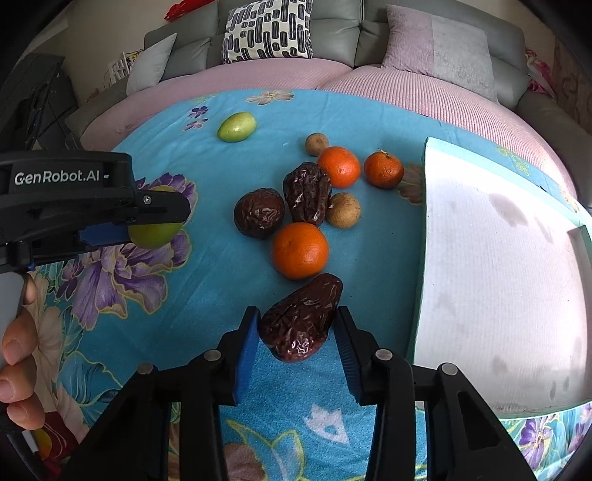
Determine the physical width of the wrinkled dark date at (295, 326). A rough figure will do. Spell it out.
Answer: three centimetres
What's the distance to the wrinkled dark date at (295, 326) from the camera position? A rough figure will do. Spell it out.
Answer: eleven centimetres
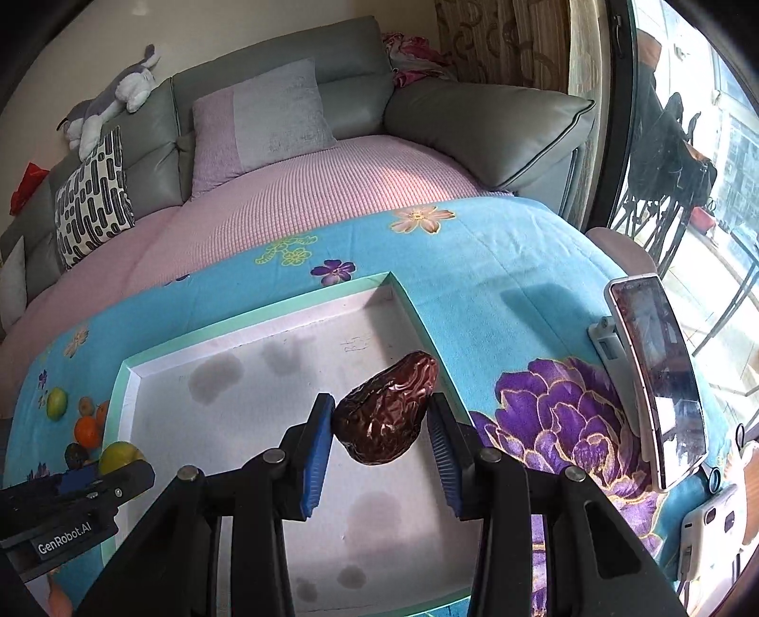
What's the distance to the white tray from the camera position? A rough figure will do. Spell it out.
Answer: twenty-two centimetres
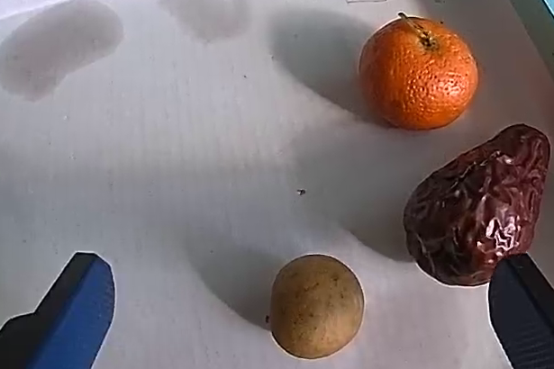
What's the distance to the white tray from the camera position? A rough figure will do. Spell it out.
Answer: nineteen centimetres
